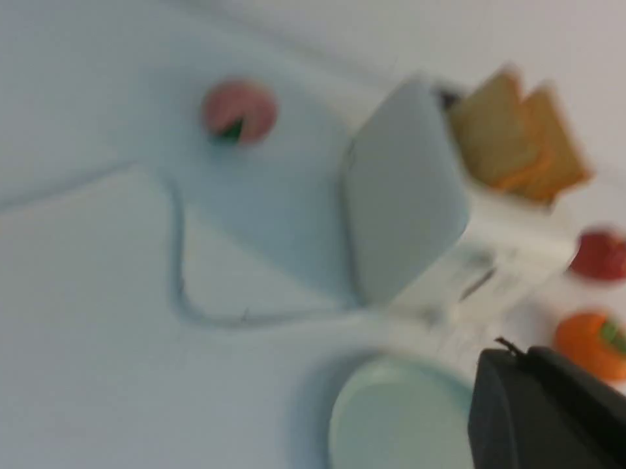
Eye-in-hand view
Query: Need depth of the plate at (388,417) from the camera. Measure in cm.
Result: 46.8 centimetres
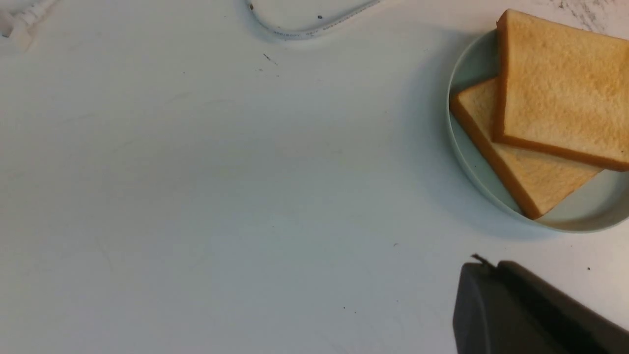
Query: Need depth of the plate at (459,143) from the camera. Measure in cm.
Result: 36.4 centimetres
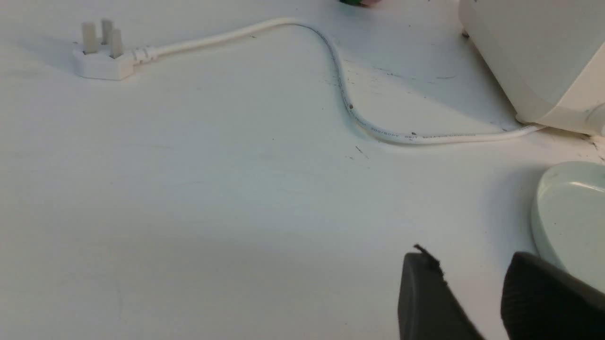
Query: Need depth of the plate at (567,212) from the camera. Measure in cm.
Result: 33.6 centimetres
